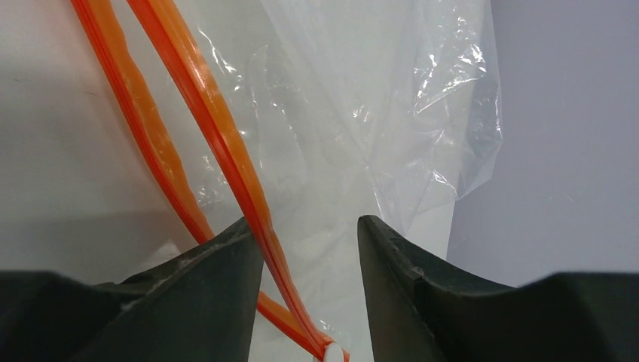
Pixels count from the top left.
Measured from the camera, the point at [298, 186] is 8.4 inches away.
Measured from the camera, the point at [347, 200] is 10.3 inches away.
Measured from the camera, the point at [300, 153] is 8.3 inches away.
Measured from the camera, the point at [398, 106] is 12.2 inches away.
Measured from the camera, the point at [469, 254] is 19.0 inches away.
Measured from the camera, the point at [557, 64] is 16.9 inches away.
